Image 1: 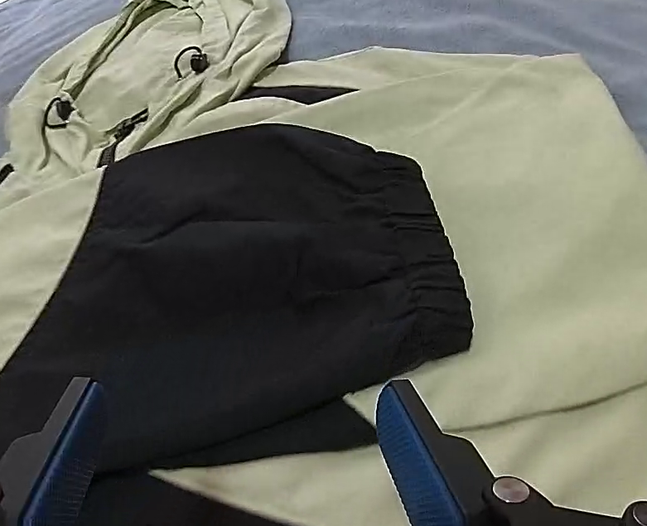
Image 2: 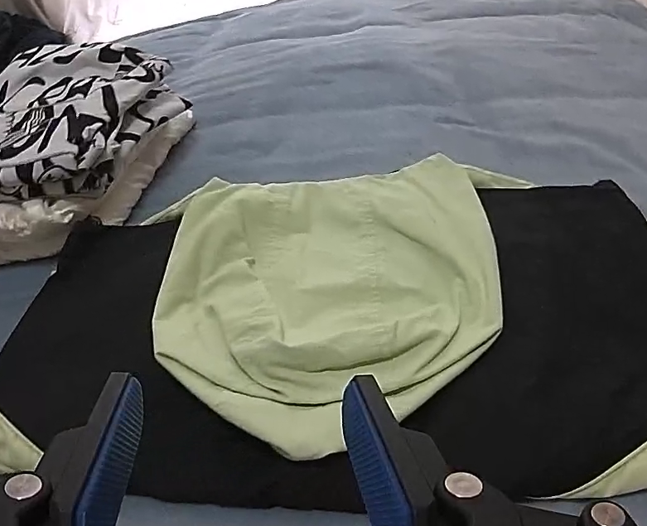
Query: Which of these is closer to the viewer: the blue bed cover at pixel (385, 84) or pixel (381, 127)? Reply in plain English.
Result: The closer one is pixel (381, 127).
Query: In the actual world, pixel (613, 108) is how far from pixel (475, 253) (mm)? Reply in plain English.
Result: Approximately 441 mm.
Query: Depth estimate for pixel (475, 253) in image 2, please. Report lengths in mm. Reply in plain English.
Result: Close to 503 mm.
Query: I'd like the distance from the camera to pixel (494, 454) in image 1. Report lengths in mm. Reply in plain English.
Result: Around 186 mm.
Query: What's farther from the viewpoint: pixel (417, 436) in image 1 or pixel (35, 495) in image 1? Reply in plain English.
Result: I'd go with pixel (417, 436) in image 1.
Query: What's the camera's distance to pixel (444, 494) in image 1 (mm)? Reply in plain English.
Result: Approximately 80 mm.
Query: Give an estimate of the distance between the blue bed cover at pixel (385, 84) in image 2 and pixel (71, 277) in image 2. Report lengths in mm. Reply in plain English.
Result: The distance is about 598 mm.
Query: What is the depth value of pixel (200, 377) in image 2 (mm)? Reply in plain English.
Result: The depth is 426 mm.
